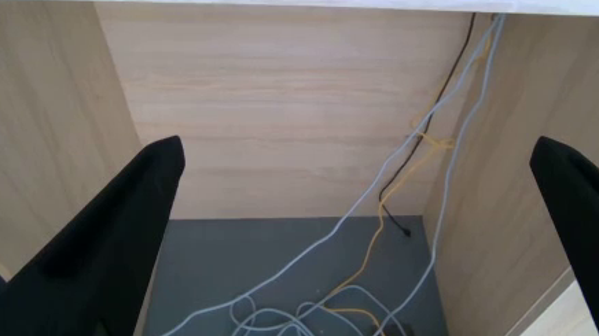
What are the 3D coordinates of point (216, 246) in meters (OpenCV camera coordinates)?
(-0.229, 0.222, 1.302)

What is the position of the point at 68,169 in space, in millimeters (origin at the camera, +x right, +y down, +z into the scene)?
(-376, 3, 771)

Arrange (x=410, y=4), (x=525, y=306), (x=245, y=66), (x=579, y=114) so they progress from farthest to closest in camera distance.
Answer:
(x=245, y=66) > (x=525, y=306) > (x=579, y=114) > (x=410, y=4)

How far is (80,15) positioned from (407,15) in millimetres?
597

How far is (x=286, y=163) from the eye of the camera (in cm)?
119.0

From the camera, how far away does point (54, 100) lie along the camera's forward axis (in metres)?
0.731

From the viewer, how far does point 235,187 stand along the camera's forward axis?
1258 mm

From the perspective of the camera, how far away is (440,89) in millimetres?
1013

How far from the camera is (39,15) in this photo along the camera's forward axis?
693mm

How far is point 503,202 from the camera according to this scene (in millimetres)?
860

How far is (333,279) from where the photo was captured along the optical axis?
1.237 m

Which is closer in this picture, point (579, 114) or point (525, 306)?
point (579, 114)

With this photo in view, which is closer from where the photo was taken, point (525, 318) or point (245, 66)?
point (525, 318)

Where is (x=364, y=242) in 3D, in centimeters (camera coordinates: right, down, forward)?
(19.0, 21.5, 130.4)

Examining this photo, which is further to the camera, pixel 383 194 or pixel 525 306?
pixel 383 194

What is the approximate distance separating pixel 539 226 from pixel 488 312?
0.278 meters

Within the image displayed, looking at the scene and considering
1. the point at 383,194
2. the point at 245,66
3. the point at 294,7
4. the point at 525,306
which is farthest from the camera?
the point at 383,194

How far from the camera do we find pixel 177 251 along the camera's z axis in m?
1.292

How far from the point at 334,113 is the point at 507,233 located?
45.9cm

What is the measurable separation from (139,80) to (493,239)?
0.808 meters

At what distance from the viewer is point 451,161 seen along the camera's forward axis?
1114 mm

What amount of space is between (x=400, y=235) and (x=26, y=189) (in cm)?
95.6

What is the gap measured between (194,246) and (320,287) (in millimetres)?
373
